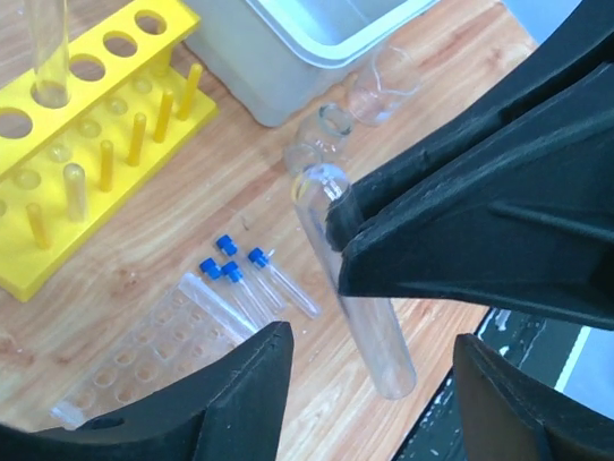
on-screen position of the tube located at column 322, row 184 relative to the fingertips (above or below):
above
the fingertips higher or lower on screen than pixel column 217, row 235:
lower
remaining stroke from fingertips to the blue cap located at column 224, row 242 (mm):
211
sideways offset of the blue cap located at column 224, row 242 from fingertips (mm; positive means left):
131
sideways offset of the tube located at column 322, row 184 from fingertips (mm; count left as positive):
10
